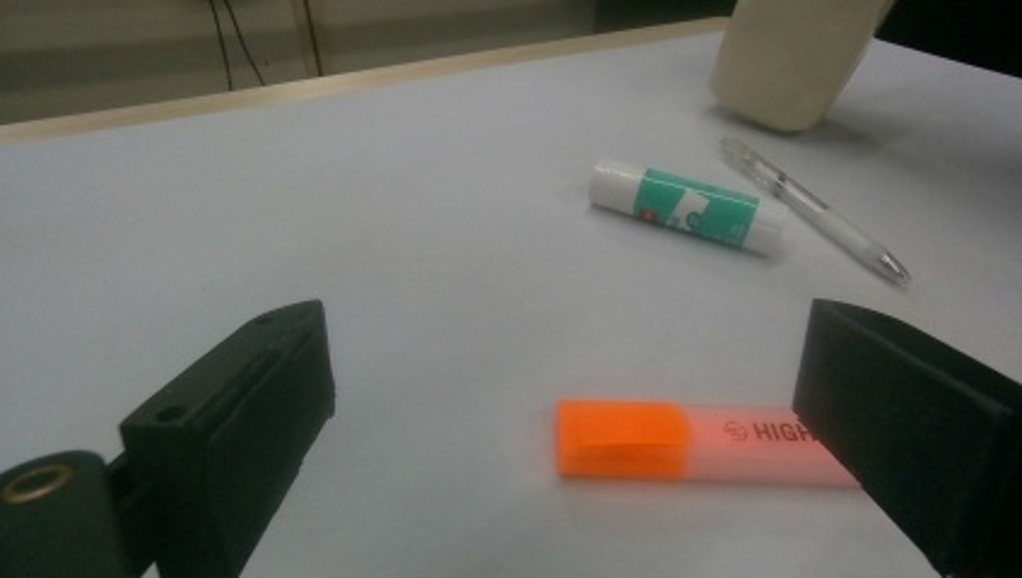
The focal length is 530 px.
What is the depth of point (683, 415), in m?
0.17
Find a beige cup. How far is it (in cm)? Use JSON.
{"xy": [796, 42], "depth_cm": 32.5}
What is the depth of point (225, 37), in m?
1.26
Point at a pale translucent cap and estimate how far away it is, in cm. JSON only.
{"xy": [615, 181], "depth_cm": 27.3}
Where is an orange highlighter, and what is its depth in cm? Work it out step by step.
Location: (632, 439)
Endpoints: (706, 479), (708, 407)
Apparent span = √((708 - 706)² + (479 - 407)²) = 72 px
Real span ≈ 2.3 cm
Distance from the camera = focal length · real span / apparent span = 530 · 2.3 / 72 = 16.9 cm
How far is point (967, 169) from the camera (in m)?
0.34
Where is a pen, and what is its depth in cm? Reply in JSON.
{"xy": [743, 157], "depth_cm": 32.5}
